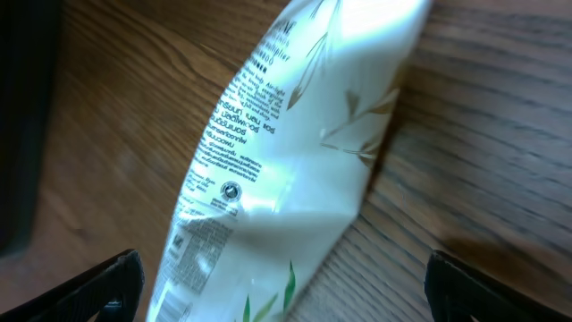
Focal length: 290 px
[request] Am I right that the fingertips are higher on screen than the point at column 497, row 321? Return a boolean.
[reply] true
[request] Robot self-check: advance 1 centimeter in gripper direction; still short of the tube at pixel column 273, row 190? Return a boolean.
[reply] true
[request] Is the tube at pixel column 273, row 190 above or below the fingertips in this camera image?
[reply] above
